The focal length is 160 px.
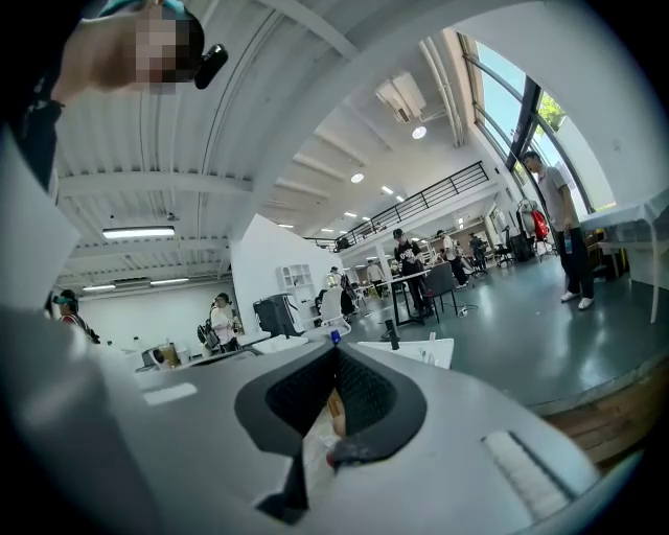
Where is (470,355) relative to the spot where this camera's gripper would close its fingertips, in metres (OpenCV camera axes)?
(1.145, 0.723, 0.889)

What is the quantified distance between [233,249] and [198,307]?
259.9cm

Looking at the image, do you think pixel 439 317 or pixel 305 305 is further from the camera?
pixel 305 305

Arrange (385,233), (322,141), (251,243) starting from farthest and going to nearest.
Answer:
(385,233)
(322,141)
(251,243)

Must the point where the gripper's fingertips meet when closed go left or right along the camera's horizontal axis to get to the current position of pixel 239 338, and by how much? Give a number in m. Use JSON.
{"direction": "left", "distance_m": 1.557}

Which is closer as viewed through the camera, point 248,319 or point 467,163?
point 248,319

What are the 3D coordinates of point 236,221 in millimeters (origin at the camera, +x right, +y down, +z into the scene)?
(-1700, -745, 2351)

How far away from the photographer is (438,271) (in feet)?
6.177

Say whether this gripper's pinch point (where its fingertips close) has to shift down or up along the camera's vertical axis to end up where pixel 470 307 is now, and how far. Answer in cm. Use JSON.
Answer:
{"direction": "down", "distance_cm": 59.4}

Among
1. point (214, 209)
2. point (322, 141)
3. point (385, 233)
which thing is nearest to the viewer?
point (214, 209)

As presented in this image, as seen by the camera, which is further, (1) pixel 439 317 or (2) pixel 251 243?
(2) pixel 251 243

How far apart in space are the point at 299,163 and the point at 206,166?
4.948 m

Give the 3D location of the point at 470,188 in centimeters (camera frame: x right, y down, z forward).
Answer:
(437.6, -251.5, 396.4)

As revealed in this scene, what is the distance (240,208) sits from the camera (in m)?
2.113

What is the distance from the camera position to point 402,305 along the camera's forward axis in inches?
141.11

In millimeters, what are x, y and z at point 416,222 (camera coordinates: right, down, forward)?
(2955, -1614, 5446)

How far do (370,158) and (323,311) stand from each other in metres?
6.656

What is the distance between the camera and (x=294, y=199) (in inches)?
284.37

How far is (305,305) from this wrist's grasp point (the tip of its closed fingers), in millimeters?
4025

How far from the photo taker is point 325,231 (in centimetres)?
875.3

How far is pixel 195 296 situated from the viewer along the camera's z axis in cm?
362.8

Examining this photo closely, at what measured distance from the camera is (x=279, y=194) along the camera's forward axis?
21.552ft

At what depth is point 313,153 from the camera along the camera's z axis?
202.42 inches

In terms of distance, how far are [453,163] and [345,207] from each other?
17.777 feet

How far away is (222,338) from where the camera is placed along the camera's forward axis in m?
1.831

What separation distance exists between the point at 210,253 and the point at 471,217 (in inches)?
360.28

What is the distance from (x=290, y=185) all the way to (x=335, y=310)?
6173mm
